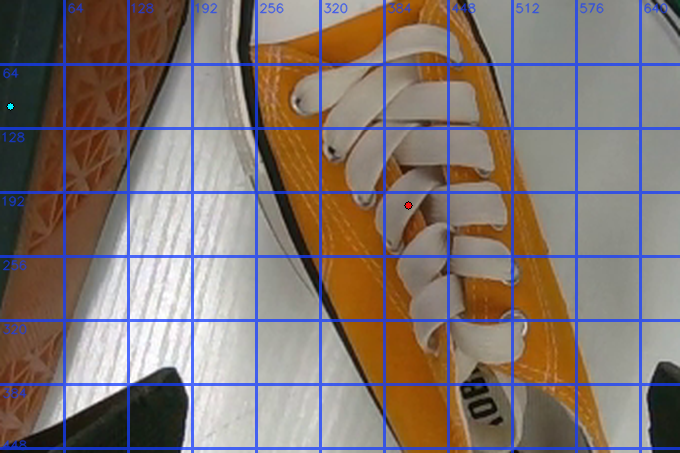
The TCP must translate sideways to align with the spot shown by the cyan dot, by nine centimetres left.
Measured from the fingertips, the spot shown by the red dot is nine centimetres away.
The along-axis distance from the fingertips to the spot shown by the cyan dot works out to seven centimetres.
